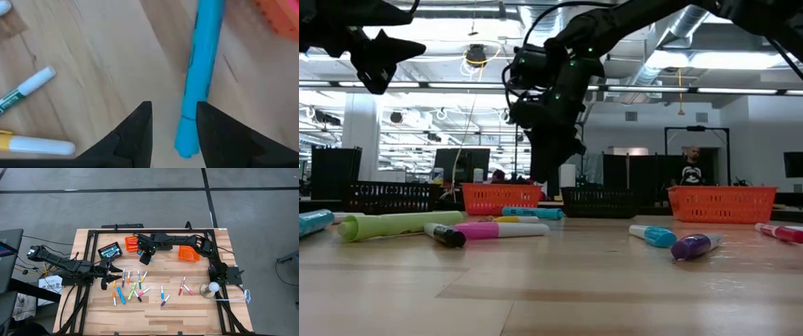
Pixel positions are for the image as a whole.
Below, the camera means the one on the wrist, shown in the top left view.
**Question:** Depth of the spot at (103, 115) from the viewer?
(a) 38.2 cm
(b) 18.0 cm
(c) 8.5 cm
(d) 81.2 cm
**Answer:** b

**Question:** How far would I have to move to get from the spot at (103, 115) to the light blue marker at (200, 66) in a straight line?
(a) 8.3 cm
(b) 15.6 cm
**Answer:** a

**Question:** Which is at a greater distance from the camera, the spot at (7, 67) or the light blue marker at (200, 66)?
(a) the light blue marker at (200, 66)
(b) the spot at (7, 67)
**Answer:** b

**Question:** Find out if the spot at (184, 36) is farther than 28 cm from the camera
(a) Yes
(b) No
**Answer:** b

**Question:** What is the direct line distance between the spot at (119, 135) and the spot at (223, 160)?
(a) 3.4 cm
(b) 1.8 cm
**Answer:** a

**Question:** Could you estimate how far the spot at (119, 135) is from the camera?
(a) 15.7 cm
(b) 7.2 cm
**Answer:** b

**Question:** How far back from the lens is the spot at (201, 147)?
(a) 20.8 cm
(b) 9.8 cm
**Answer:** b

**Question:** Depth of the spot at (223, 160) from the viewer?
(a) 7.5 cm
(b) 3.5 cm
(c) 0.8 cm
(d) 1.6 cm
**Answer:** a

